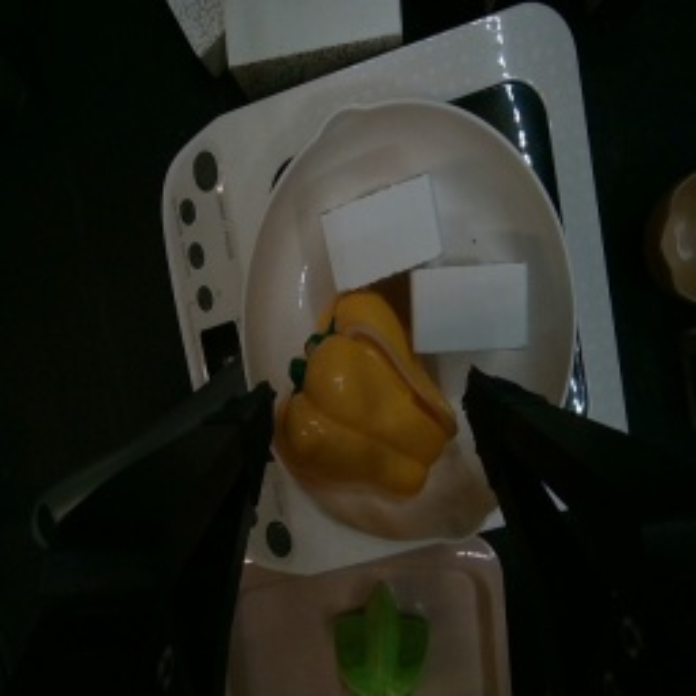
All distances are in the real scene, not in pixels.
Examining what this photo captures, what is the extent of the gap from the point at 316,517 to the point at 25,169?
19.9 cm

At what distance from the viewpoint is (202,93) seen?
0.687ft

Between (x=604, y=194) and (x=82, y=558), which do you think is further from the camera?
(x=604, y=194)

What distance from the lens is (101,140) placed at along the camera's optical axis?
0.701 feet

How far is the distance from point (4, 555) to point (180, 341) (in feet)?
0.448

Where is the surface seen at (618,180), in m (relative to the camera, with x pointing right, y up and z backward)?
(0.127, 0.059, -0.200)

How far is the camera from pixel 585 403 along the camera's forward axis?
0.585 ft

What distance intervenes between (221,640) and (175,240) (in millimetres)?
135

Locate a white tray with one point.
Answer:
(531, 167)

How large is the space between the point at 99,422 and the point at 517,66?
0.235m

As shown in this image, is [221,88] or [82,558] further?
[221,88]

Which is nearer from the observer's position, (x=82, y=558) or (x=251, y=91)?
(x=82, y=558)

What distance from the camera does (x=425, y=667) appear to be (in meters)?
0.224

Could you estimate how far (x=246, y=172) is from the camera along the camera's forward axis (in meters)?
0.180

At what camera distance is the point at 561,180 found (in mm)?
174

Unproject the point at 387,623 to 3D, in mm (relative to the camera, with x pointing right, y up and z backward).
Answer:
(18, -102, -208)

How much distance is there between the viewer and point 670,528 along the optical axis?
0.071 m

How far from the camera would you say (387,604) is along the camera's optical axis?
0.699 feet
